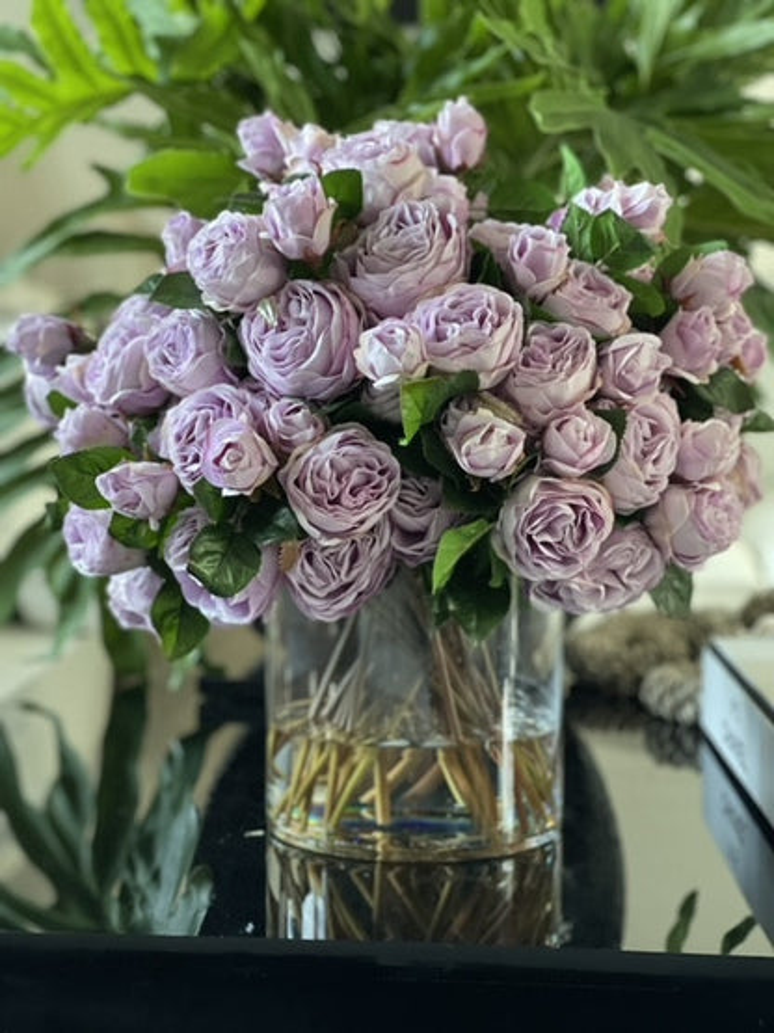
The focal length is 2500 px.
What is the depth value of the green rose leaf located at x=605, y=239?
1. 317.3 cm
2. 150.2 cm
2
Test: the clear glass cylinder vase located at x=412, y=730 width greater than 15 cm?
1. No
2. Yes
2
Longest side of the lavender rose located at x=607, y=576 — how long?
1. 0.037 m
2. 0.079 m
2
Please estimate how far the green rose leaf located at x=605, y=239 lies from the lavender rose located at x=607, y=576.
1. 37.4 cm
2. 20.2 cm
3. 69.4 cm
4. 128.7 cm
2
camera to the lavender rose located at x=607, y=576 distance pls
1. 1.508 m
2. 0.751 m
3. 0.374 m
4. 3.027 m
1
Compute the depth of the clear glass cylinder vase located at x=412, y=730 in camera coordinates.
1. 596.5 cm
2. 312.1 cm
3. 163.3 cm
3
